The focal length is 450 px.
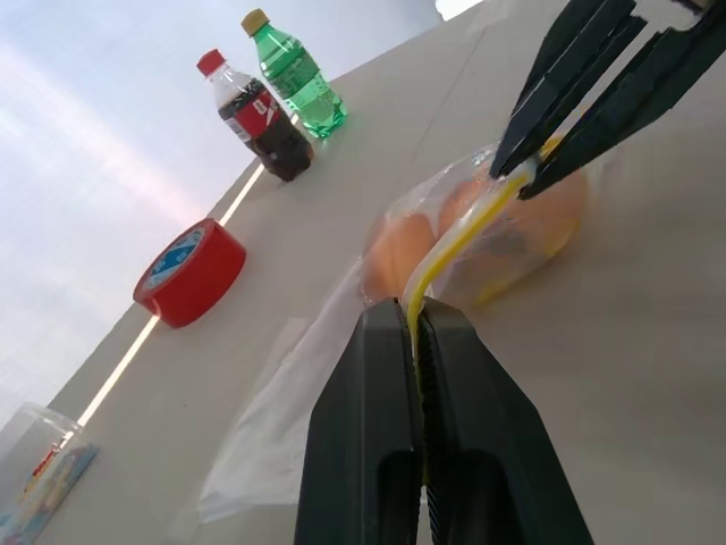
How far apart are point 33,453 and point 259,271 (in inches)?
9.32

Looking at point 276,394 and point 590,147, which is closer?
point 590,147

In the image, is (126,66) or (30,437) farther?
(126,66)

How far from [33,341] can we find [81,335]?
5.8cm

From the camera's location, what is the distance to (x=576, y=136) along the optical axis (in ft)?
0.413

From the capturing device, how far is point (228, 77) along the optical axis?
0.455 meters

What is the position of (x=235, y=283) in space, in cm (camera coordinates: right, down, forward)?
(-11.8, 0.7, 41.8)

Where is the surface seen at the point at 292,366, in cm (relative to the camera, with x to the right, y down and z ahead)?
(-3.9, 5.0, 24.6)

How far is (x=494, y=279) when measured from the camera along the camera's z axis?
201 millimetres

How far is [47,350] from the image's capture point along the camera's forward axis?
2.081 feet

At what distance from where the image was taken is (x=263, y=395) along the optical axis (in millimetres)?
247

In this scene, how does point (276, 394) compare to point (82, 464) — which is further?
point (82, 464)

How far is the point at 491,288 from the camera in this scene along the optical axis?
0.203 m

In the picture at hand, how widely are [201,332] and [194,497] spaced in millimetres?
177

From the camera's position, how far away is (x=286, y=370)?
0.806ft

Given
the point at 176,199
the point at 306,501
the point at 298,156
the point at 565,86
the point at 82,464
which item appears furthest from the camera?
the point at 176,199

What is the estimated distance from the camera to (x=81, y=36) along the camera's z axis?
25.43 inches

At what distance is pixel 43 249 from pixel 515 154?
707mm

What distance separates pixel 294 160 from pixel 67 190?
38.3cm

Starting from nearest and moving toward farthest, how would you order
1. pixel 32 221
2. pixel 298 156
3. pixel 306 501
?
pixel 306 501 < pixel 298 156 < pixel 32 221

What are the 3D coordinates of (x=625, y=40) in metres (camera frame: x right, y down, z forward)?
(0.070, -0.063, 0.118)

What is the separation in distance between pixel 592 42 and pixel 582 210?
98mm

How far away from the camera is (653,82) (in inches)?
4.55
